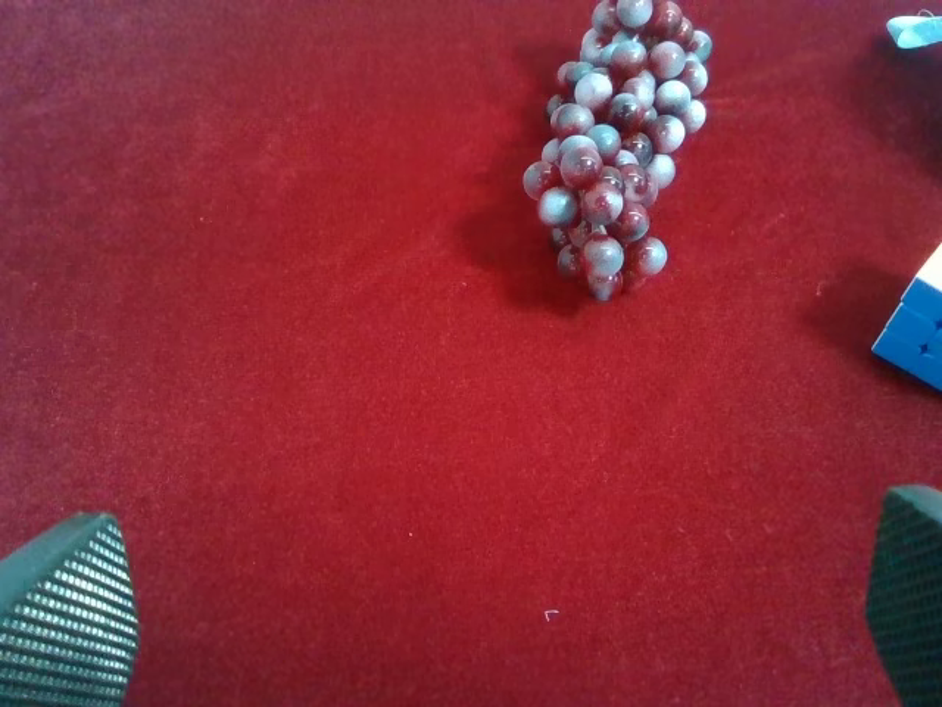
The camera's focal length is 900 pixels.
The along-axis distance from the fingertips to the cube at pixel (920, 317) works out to 26 cm.
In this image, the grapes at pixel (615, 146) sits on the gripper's right.
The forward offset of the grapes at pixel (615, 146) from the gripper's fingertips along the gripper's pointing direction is 31 cm.
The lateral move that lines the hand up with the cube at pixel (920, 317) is 19 cm right.
